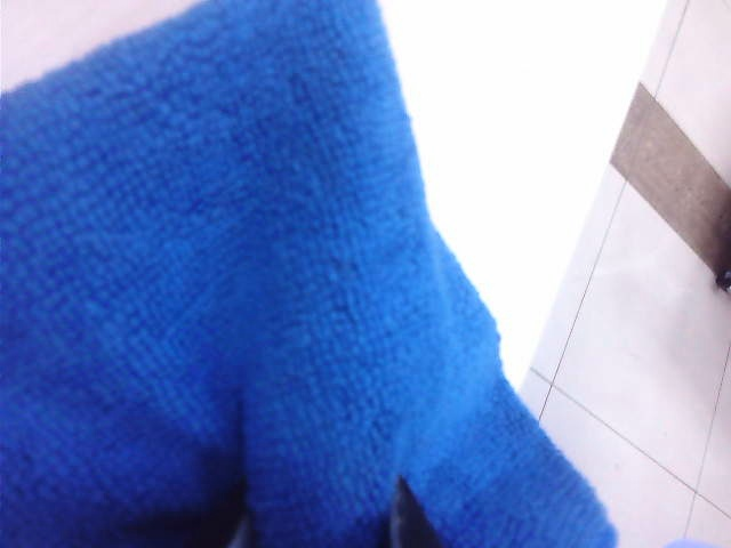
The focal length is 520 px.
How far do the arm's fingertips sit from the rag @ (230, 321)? Around 1.4 inches
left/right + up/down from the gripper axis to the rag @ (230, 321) 0.6 inches left, 1.2 inches up
